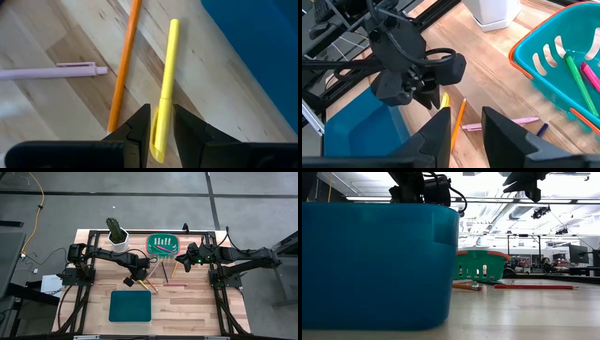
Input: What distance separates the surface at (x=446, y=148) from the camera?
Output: 77 millimetres.
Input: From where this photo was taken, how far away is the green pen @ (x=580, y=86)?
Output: 341 millimetres.
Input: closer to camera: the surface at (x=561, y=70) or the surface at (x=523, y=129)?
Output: The surface at (x=523, y=129).
